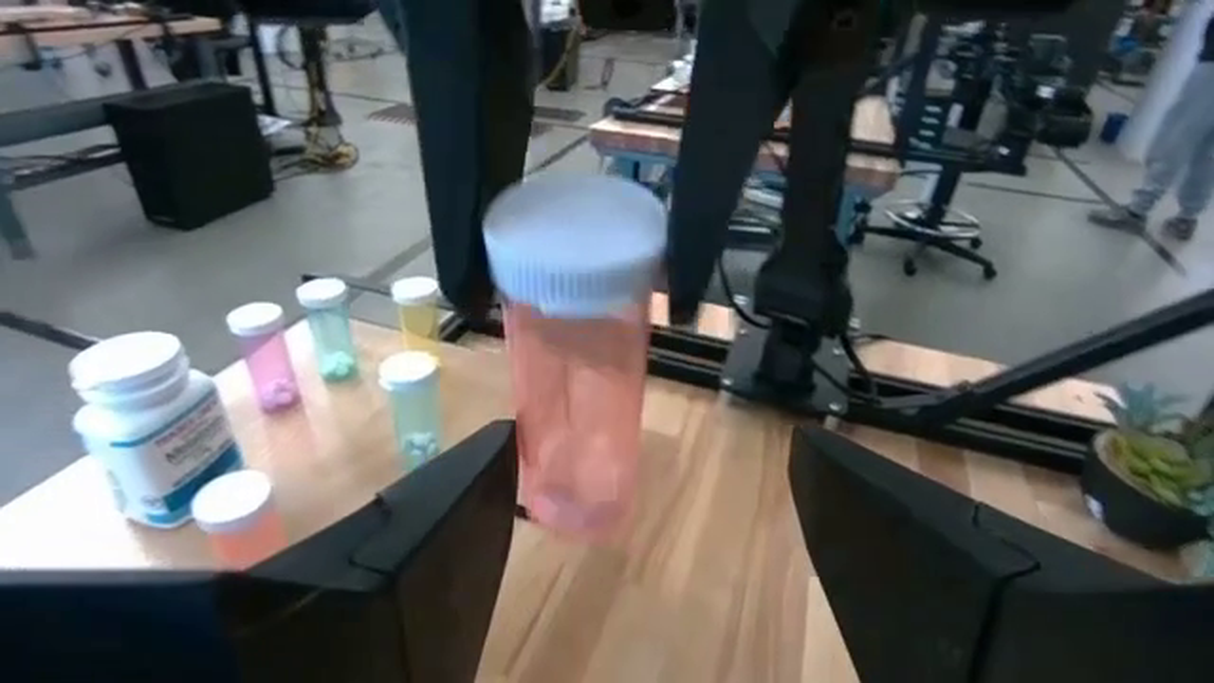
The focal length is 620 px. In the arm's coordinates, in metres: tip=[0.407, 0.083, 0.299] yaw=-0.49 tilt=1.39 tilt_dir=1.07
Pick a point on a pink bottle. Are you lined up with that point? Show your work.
Pink bottle: pixel (568, 361)
Going straight down, the gripper lands: below the picture
Gap right in the picture ≈ -0.018 m
Gap up in the picture ≈ 0.004 m
Picture right, in the arm's axes = (cos(yaw), sin(yaw)) = (cos(-0.49), sin(-0.49)) = (0.882, -0.471)
Picture up, in the arm's axes = (-sin(yaw), cos(yaw)) = (0.471, 0.882)
Move = gap right * picture right + gap up * picture up = -0.018 * (0.882, -0.471) + 0.004 * (0.471, 0.882) = (-0.014, 0.012) m
Target = tip + move = (0.407, 0.083) + (-0.014, 0.012) = (0.393, 0.095) m
Distance to move = sqrt((-0.014)^2 + 0.012^2) = 0.018 m
Lined up (within 0.02 m)? 0.018 < 0.02, so yes
